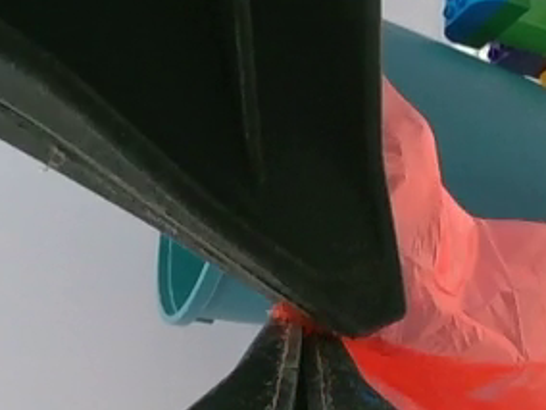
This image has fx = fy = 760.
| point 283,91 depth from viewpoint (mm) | 115 |
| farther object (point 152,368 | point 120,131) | point 152,368 |
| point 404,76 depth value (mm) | 450 |
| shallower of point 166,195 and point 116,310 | point 166,195 |
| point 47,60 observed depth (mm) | 90 |
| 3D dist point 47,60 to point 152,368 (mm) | 566 |
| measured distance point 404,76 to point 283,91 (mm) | 349 |
